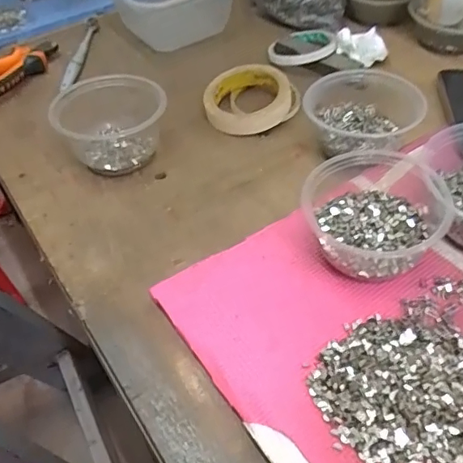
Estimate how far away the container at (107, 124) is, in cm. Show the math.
Opposite edges: (47, 112), (165, 112)
Physical size across the line of sight ~ 12.6 cm
Apparent size = 165 - 47 = 118 px
Focal length ~ 530 px
Depth = focal length * physical size / apparent size = 530 * 12.6 / 118 = 56.6 cm
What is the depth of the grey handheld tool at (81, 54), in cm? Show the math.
Opposite edges: (95, 17), (60, 91)
Physical size across the line of sight ~ 11.1 cm
Apparent size = sqrt((95 - 60)**2 + (91 - 17)**2) = 82 px
Depth = focal length * physical size / apparent size = 530 * 11.1 / 82 = 71.7 cm
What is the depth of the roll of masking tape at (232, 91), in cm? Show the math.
Opposite edges: (202, 100), (298, 100)
Physical size across the line of sight ~ 11.1 cm
Apparent size = 298 - 202 = 96 px
Depth = focal length * physical size / apparent size = 530 * 11.1 / 96 = 61.3 cm
